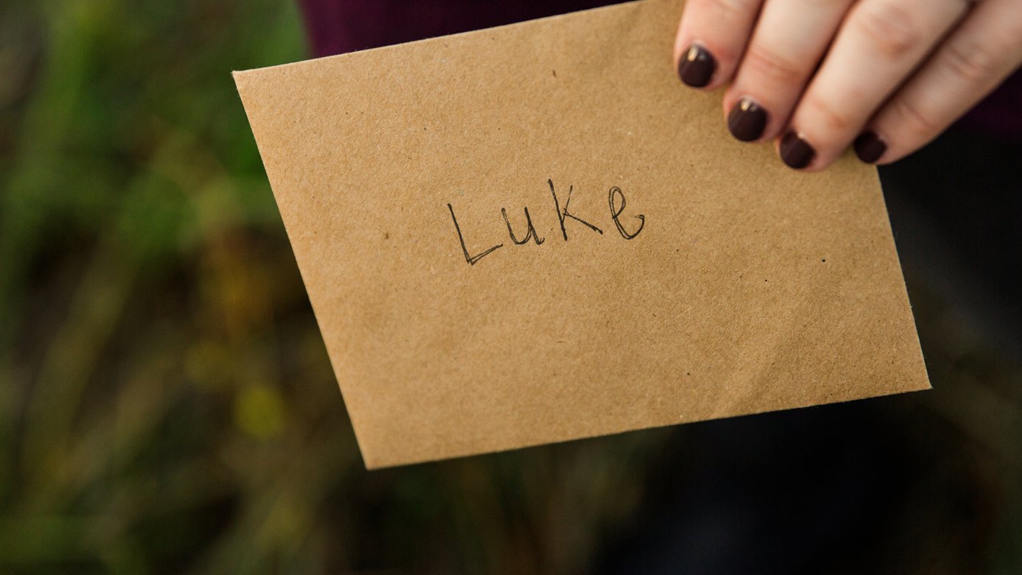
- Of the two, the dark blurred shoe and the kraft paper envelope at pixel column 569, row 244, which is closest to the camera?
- the kraft paper envelope
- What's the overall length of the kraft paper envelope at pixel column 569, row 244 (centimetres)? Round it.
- roughly 15 cm
